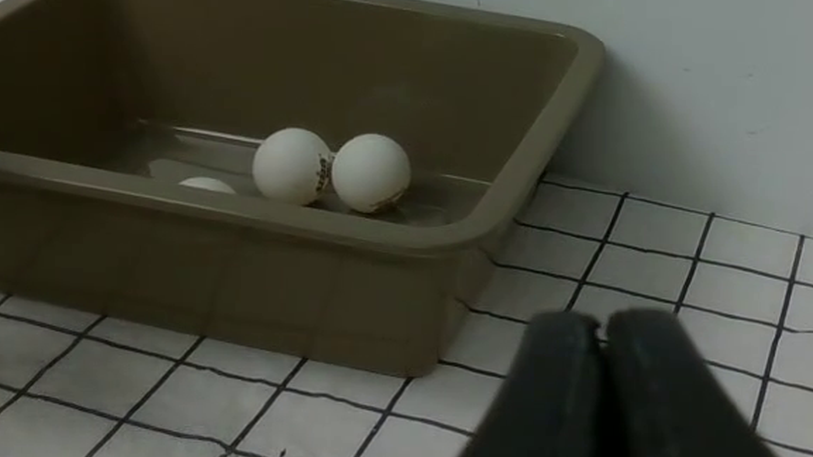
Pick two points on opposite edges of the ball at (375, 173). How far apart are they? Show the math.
Physical size ~ 3.9 cm
Edges: (331, 173), (410, 173)
Apparent size = 410 - 331 = 79 px
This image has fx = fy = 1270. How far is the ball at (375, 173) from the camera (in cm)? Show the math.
Depth = focal length * physical size / apparent size = 1270 * 3.9 / 79 = 62.7 cm
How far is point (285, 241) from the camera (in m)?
0.507
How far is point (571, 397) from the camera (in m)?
0.096
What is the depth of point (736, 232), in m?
0.670
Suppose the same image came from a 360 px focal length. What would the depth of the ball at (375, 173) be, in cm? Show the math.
Depth = focal length * physical size / apparent size = 360 * 3.9 / 79 = 17.8 cm
